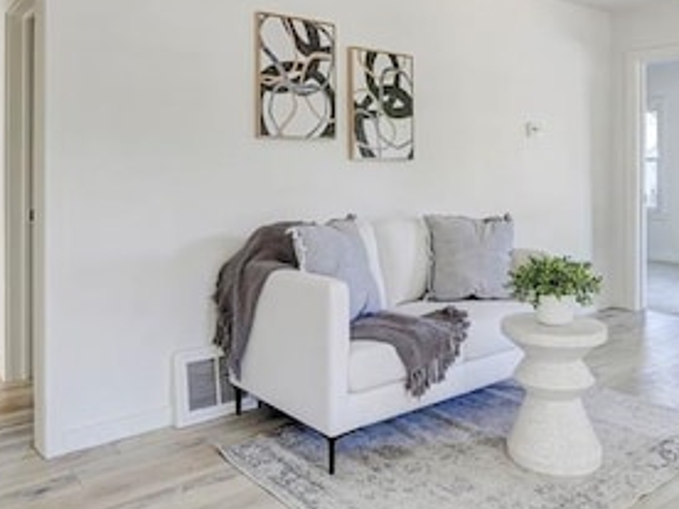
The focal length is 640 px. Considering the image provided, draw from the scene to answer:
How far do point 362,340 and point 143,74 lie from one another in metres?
1.53

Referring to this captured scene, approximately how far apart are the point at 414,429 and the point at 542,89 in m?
2.93

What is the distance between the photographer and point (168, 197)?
2.96 m

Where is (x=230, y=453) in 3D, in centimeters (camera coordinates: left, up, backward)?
(45, -81, -279)

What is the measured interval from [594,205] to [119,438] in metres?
4.05

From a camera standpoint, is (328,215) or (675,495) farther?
(328,215)

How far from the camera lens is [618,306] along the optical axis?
5.39m

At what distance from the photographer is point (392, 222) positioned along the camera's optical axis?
3.51 meters

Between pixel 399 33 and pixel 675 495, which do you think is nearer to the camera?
pixel 675 495

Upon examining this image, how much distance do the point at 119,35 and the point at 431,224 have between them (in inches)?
74.6

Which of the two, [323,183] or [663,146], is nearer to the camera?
[323,183]

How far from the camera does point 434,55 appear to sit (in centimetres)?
397

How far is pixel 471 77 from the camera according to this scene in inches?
166

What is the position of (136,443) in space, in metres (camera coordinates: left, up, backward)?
(0.87, -0.80, -2.90)

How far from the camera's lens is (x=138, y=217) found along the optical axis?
2892mm

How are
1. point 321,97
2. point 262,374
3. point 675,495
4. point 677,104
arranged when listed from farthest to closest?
1. point 677,104
2. point 321,97
3. point 262,374
4. point 675,495

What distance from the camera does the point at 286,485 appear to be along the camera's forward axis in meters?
2.51

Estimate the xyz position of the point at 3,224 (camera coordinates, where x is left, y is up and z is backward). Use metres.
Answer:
(1.87, 0.19, -3.61)

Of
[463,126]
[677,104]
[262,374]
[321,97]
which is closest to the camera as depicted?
[262,374]

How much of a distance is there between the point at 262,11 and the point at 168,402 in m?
1.96

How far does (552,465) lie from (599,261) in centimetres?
316

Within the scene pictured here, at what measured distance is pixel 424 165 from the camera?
13.1 ft

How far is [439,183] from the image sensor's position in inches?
160
